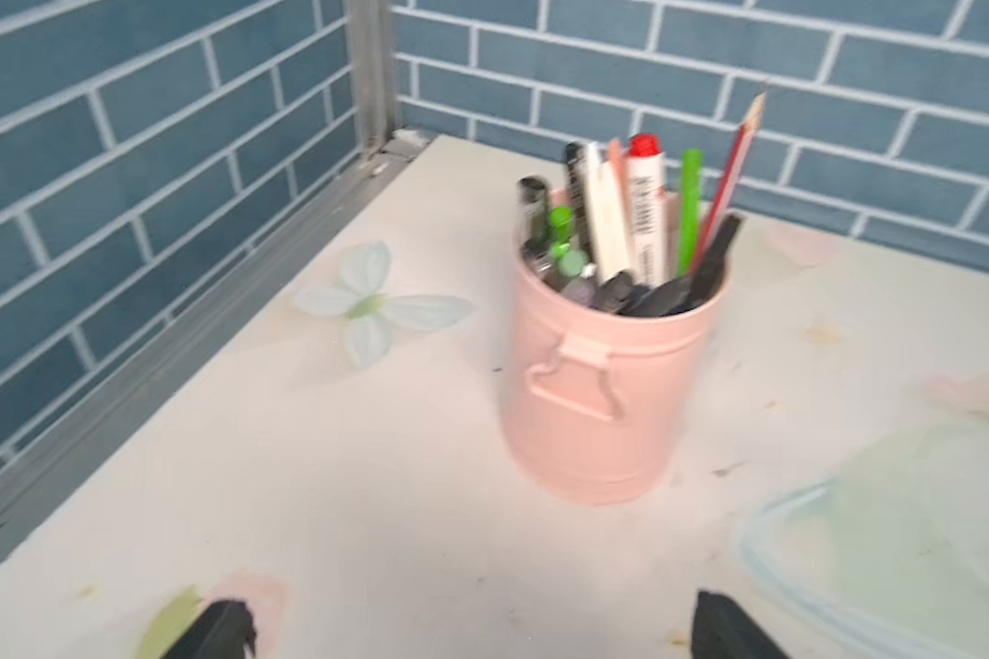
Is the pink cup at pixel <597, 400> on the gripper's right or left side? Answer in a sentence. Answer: For alignment with the pink cup at pixel <597, 400>, the direction of travel is right.
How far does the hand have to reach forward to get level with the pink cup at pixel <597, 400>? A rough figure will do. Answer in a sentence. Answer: The approach depth from the fingertips to the pink cup at pixel <597, 400> is about 14 cm.
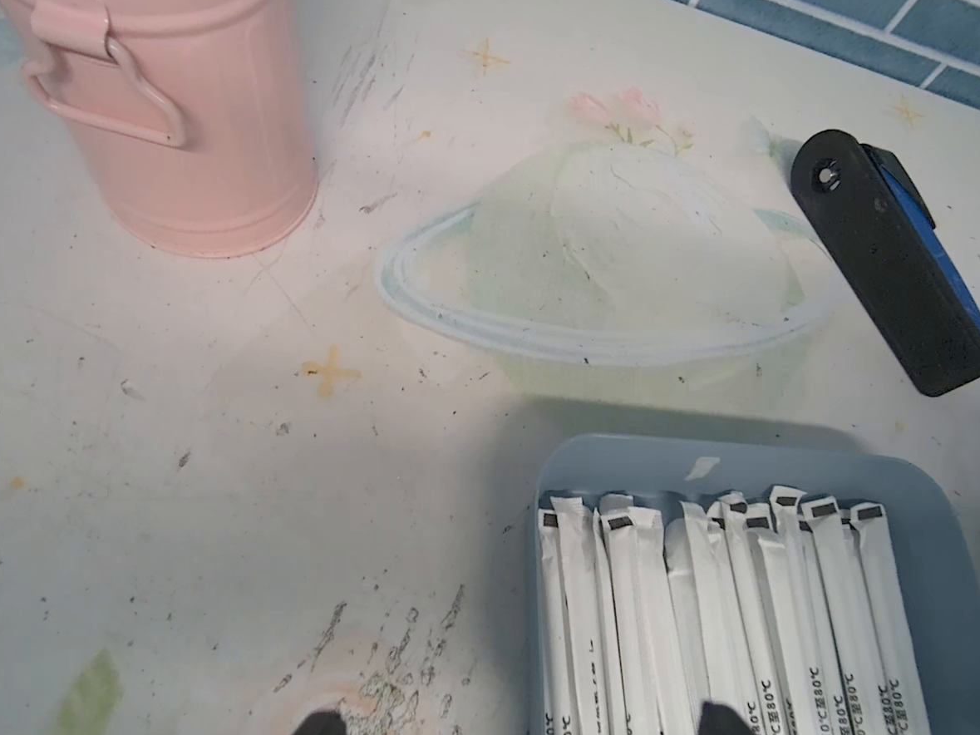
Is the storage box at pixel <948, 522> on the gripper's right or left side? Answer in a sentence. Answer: For alignment with the storage box at pixel <948, 522>, the direction of travel is right.
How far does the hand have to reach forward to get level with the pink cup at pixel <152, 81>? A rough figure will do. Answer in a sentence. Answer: The approach depth from the fingertips to the pink cup at pixel <152, 81> is about 13 cm.
